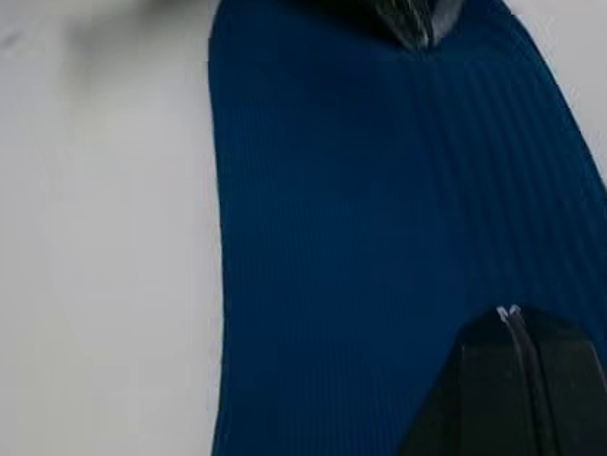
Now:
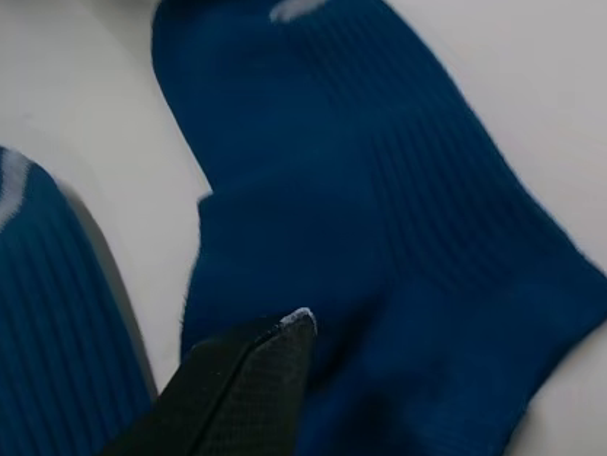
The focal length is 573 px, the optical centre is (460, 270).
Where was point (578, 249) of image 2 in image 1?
out of view
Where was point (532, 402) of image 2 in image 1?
out of view
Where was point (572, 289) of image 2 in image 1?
out of view
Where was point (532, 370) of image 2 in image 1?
out of view
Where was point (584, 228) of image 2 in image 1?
out of view
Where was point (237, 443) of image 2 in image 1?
on the gripper
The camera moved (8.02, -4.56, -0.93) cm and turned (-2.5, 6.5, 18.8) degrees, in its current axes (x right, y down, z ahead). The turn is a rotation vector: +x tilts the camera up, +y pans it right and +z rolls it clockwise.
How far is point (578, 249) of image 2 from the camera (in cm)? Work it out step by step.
In image 1: out of view, so can't triangulate
Estimated depth ≈ 14.5 cm
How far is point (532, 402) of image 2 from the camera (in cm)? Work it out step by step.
In image 1: out of view, so can't triangulate
Estimated depth ≈ 12.6 cm
